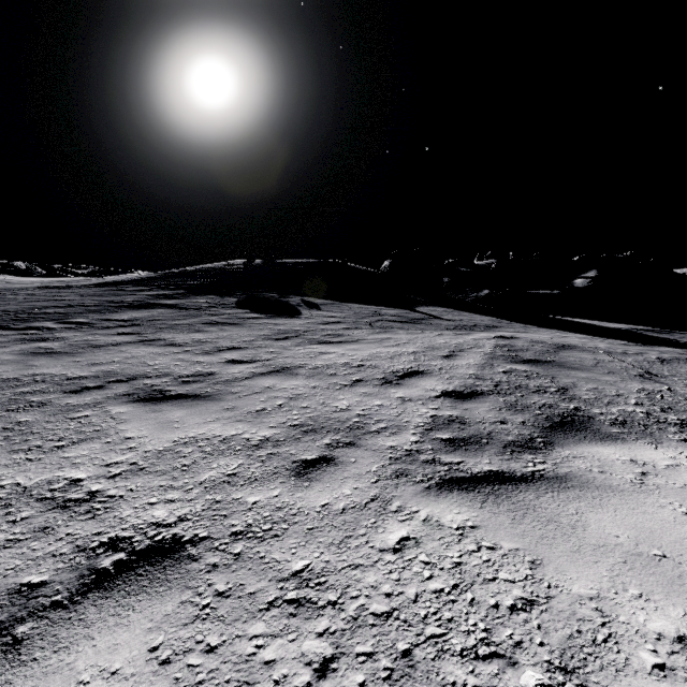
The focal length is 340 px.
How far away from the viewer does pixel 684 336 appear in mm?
13375

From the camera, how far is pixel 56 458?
3.12m

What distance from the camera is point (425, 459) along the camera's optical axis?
9.68 ft

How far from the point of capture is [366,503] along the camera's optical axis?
2.35 metres

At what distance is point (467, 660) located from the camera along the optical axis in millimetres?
1312

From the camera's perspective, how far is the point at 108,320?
1015 cm

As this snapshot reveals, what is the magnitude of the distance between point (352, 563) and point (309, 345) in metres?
6.28

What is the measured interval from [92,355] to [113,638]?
660 centimetres

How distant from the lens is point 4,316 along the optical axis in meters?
10.1

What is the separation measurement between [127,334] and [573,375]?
379 inches

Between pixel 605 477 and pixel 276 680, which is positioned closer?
pixel 276 680

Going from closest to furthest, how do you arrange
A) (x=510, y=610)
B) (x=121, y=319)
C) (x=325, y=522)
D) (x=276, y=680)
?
(x=276, y=680), (x=510, y=610), (x=325, y=522), (x=121, y=319)

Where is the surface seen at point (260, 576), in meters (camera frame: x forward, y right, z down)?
(1.79, -0.43, 1.22)

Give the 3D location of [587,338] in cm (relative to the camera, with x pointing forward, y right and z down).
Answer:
(1070, 761, -15)

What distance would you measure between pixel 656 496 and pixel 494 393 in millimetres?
2252

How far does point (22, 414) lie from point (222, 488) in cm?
335

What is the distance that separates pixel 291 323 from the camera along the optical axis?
10445 millimetres

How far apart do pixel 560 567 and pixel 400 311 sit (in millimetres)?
12292

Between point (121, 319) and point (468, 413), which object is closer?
point (468, 413)

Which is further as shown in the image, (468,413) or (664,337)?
(664,337)

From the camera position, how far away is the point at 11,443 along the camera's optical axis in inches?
136

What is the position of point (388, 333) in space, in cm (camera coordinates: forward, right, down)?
(903, 117, -27)

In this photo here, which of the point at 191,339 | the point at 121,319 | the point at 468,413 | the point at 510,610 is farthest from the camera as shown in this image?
the point at 121,319
